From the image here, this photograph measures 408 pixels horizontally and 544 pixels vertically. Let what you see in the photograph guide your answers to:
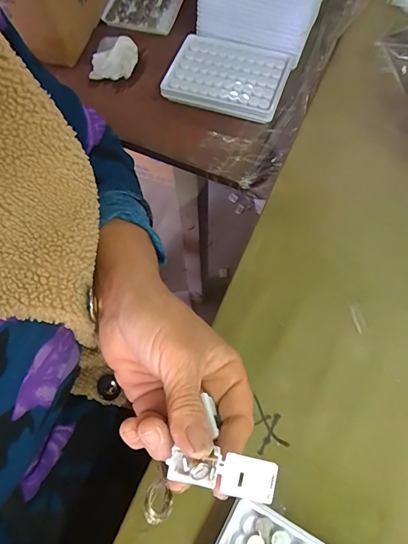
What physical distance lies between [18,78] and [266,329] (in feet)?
0.77

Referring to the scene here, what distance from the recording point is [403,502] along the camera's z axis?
273mm

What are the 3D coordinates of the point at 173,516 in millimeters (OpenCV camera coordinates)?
(-21, 166, 273)

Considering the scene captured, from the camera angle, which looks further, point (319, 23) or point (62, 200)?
point (319, 23)

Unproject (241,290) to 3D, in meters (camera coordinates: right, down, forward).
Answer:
(0.031, 0.015, 0.332)

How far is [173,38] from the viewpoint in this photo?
1.629ft

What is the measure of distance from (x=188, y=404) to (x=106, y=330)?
0.254 feet

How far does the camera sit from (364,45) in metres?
0.43

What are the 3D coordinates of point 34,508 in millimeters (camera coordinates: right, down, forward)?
(-143, 199, 338)

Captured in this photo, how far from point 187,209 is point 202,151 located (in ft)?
0.74

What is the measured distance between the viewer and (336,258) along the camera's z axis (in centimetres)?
34.5

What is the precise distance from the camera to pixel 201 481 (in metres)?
0.21

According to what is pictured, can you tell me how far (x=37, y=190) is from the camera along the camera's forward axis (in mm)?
261

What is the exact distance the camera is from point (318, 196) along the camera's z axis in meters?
0.38

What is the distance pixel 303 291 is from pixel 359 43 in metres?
0.30

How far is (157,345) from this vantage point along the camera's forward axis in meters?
0.23

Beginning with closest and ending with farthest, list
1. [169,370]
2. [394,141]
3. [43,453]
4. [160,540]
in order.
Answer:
[169,370], [160,540], [43,453], [394,141]

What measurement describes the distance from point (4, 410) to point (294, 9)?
461mm

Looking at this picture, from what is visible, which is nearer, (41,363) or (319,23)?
(41,363)

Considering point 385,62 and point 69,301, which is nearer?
point 69,301

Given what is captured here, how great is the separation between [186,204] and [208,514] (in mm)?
468

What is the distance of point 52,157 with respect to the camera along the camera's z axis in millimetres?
253

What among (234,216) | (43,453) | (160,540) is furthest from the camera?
(234,216)
